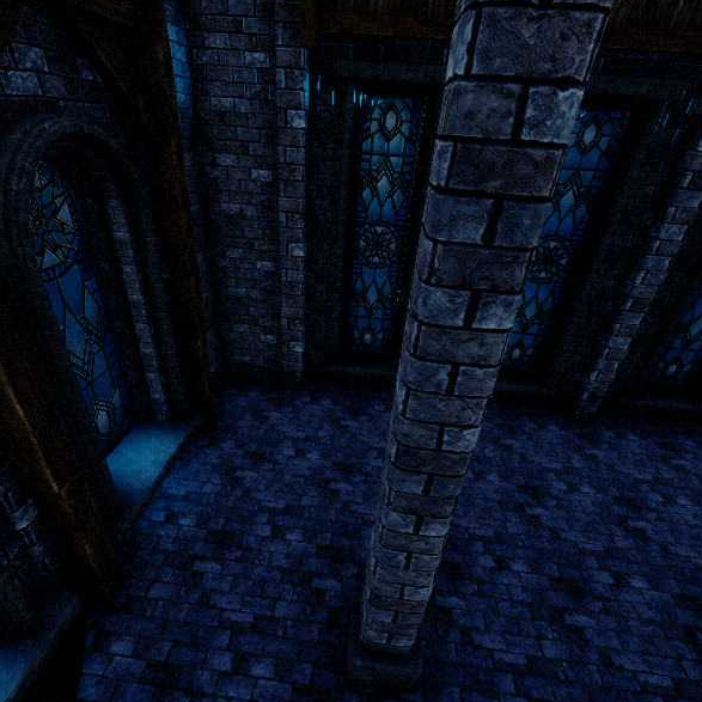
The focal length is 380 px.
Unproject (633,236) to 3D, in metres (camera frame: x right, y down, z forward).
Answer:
(4.59, -1.87, 6.35)

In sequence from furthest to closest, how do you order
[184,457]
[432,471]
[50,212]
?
1. [184,457]
2. [50,212]
3. [432,471]

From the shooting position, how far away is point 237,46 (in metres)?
5.36

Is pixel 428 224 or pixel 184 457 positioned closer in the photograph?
pixel 428 224

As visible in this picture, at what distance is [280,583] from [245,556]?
0.58 m

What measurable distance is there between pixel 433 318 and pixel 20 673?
456cm

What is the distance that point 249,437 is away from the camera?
673 cm

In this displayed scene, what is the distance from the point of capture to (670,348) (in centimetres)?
750

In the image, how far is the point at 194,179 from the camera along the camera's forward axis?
602 cm

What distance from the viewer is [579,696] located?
3.91 metres

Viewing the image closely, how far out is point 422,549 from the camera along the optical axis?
9.16 ft

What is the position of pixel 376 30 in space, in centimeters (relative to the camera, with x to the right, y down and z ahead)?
(32, -425, 510)

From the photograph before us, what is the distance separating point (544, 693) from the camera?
3909 mm

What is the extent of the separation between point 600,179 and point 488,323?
600cm

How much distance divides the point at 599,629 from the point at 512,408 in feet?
13.6

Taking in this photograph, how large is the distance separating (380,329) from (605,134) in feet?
15.5

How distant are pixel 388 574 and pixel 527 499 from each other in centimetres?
397

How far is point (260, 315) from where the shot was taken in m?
7.41

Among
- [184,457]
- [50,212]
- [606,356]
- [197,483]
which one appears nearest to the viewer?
[50,212]

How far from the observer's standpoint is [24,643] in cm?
337

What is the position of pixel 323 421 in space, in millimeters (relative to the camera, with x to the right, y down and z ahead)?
(-534, 1341, 7237)

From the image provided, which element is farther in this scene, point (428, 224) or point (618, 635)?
point (618, 635)

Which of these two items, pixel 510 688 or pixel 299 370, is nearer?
pixel 510 688
